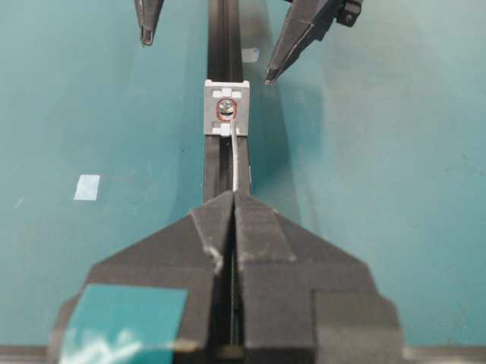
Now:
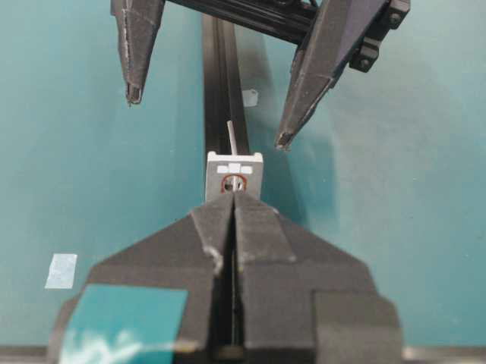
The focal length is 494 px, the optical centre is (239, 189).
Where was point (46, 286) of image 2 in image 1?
[74, 198]
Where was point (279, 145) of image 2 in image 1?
[267, 80]
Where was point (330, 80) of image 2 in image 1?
[311, 25]
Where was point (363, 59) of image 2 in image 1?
[347, 14]
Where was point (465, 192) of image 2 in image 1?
[438, 133]
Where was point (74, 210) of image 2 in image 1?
[96, 142]
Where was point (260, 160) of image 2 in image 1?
[247, 86]
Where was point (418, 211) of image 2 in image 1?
[393, 148]
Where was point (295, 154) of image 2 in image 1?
[289, 100]
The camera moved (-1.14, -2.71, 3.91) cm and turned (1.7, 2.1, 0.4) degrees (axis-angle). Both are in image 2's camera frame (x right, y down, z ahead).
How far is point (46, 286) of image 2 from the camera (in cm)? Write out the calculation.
Same point in image 1: (74, 198)
Lens distortion: small
Corrected for the turn = (74, 198) rotated by (-1.7, -2.1, -0.4) degrees = (54, 214)
Disparity in y = 214 - 286 = -72 px
Pixels from centre = 214 - 189 = 25 px
Depth = (focal length * move down - pixels from centre * move ahead) / disparity = (494 * (-2.71) - 25 * 3.91) / (-72) = (-1338.74 - 97.75) / (-72) = -1436.49 / (-72) = 20.0 cm
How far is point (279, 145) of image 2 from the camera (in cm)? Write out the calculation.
Same point in image 1: (267, 80)
Lens distortion: small
Corrected for the turn = (267, 80) rotated by (-1.7, -2.1, -0.4) degrees = (248, 95)
Disparity in y = 95 - 145 = -50 px
Pixels from centre = 95 - 189 = -94 px
Depth = (focal length * move down - pixels from centre * move ahead) / disparity = (494 * (-2.71) - (-94) * 3.91) / (-50) = (-1338.74 - (-367.54)) / (-50) = -971.2 / (-50) = 19.4 cm
